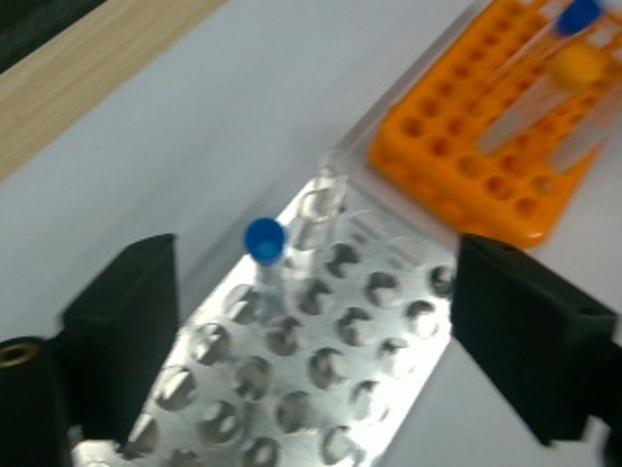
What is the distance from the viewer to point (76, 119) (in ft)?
1.05

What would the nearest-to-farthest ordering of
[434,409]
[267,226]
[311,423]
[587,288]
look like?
1. [267,226]
2. [311,423]
3. [434,409]
4. [587,288]

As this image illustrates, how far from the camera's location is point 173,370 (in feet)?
0.58

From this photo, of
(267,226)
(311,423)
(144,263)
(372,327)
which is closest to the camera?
(144,263)

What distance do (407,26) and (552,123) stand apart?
0.16 m

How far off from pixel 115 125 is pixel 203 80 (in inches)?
3.04

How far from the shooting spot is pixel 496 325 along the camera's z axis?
85 mm

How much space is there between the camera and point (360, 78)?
1.165ft

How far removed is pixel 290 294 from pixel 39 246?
177mm

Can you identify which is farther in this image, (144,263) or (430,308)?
(430,308)

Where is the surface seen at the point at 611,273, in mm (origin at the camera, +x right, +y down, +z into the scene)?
(217, 29, 323)

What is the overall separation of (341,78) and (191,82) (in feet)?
0.40

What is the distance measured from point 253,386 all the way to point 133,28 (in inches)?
13.39

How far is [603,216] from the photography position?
0.34 m

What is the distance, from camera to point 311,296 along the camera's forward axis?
0.20 m

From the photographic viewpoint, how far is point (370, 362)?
0.19 meters

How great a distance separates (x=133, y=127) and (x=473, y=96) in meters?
0.24

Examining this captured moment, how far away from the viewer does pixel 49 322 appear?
0.24m

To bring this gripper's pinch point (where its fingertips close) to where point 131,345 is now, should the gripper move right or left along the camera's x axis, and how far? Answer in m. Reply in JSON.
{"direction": "left", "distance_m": 0.033}

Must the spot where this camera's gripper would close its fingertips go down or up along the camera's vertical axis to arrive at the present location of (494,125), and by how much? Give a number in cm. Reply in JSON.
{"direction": "up", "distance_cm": 7.1}

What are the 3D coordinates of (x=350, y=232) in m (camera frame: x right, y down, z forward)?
(0.020, 0.000, 0.217)

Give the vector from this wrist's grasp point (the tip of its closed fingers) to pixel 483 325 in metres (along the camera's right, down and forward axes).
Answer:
(0.034, 0.012, -0.024)

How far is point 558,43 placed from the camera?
0.25m

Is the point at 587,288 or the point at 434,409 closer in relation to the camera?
the point at 434,409

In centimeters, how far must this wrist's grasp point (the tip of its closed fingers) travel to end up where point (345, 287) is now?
9.5

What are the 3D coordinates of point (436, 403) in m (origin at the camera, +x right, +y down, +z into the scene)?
(0.076, 0.105, 0.265)

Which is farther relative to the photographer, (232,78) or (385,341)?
(232,78)
